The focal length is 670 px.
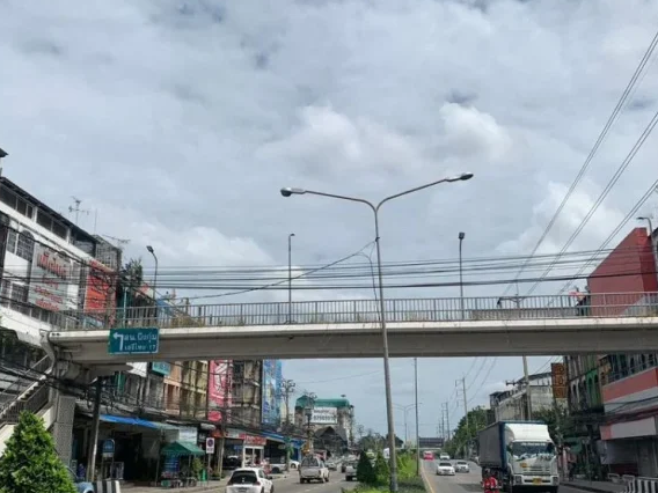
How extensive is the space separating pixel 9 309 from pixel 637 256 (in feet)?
121

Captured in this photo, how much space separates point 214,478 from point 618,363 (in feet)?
101

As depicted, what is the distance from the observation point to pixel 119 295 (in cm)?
4247

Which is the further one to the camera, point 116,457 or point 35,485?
point 116,457

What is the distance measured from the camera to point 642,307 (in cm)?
2539

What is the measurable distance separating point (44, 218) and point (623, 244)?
36373 mm

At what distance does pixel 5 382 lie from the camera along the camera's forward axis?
29.6 m

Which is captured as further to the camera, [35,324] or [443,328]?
[35,324]

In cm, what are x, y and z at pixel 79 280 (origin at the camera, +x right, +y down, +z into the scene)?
(-1360, 187, 3571)

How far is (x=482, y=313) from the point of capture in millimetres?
24871

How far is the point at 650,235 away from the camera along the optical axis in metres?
43.7

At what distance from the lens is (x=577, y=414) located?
52362 millimetres

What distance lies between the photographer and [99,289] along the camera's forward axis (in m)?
39.0

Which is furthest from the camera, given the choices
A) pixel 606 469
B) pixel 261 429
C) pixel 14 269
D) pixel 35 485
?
pixel 261 429

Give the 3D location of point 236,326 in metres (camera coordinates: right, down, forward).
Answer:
(-3.57, 3.12, 25.62)

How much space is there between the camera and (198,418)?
48.6m

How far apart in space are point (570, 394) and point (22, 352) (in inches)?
1921

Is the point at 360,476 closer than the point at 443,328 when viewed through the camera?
No

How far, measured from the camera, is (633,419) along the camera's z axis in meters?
42.4

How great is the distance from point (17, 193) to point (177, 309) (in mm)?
13197

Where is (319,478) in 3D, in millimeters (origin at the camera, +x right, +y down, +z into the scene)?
(-753, 17287, 49381)

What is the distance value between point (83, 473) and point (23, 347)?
7432mm

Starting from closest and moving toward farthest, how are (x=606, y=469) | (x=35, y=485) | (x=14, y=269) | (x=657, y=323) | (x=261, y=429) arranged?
(x=35, y=485)
(x=657, y=323)
(x=14, y=269)
(x=606, y=469)
(x=261, y=429)
